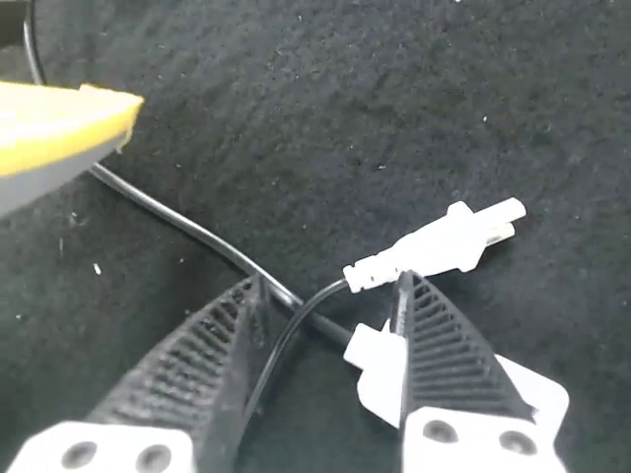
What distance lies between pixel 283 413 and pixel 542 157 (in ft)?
0.377

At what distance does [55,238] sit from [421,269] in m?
0.123

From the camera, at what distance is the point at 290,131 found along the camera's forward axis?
0.153 meters

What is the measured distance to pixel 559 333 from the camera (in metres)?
0.134

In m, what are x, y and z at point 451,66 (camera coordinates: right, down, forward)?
(0.048, -0.055, 0.151)

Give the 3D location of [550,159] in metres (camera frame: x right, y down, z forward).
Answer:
(0.077, -0.023, 0.143)

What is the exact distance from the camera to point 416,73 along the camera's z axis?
5.99 inches

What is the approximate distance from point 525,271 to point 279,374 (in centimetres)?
8.2

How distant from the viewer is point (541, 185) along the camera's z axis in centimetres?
14.2

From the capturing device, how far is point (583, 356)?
133 mm

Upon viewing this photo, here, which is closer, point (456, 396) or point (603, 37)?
point (456, 396)

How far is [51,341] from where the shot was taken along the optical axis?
149 millimetres

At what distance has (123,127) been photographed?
0.104 metres

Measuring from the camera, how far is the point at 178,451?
0.217ft

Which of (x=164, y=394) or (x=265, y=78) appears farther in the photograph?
(x=265, y=78)

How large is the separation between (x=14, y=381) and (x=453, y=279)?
0.482 ft

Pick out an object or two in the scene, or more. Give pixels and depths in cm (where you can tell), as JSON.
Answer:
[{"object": "black cable", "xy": [197, 232]}, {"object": "white two-prong plug", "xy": [433, 247], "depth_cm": 13.3}]

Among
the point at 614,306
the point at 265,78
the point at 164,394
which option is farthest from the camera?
the point at 265,78
